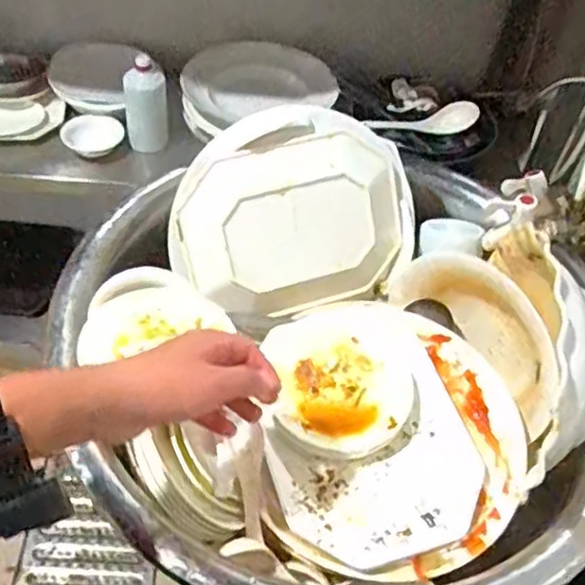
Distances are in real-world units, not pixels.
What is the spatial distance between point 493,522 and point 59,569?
1126 millimetres

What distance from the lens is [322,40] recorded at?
1378 millimetres

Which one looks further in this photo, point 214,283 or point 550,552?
point 214,283

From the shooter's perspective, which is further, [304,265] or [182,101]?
[182,101]

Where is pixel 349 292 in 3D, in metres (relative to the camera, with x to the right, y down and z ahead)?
(0.069, 0.001, 0.829)

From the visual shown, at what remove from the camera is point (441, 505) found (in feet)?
2.115

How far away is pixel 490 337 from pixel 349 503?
281mm

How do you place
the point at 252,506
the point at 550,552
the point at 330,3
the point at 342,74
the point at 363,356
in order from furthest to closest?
1. the point at 342,74
2. the point at 330,3
3. the point at 363,356
4. the point at 252,506
5. the point at 550,552

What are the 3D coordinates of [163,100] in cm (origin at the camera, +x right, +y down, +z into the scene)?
(-24.3, -36.1, 129.0)

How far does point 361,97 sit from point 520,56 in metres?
0.325

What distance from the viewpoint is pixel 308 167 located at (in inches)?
29.51

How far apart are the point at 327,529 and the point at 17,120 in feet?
3.690

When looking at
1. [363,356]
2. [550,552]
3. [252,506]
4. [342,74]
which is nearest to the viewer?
[550,552]

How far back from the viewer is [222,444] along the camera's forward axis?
659mm

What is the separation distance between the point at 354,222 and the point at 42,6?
0.884 meters

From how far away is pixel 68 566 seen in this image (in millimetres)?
1460

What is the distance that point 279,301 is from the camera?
2.619ft

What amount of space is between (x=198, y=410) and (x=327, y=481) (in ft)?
0.757

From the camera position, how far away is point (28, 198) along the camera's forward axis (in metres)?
1.386

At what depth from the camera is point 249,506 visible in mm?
642

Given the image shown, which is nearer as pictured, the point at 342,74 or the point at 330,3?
the point at 330,3

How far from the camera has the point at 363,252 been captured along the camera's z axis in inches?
31.43

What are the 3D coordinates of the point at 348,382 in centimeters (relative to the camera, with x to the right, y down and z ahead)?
(5.7, 9.2, 70.0)
